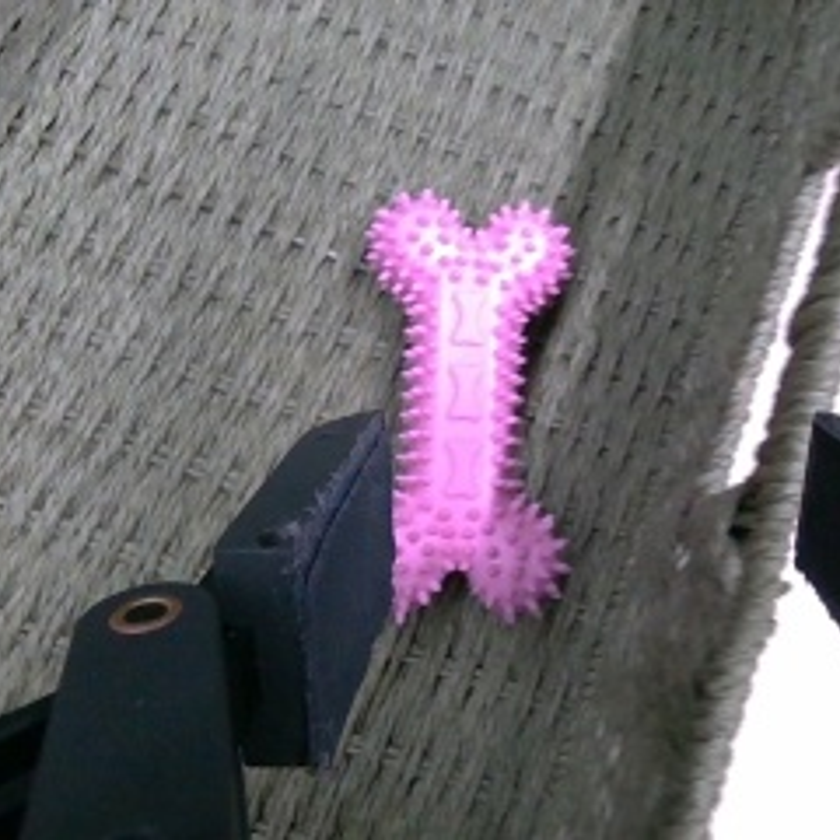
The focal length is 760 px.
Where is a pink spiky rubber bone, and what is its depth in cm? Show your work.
Location: (467, 400)
Edge pixels: (469, 227), (481, 598)
Size in pixels = √((481 − 469)² + (598 − 227)²) = 371 px
Physical size ≈ 10.1 cm
Distance = focal length × physical size ÷ size in pixels = 760 × 10.1 ÷ 371 = 20.7 cm
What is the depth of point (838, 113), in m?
0.163
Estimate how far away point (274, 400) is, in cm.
22.6
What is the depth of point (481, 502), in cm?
19.8
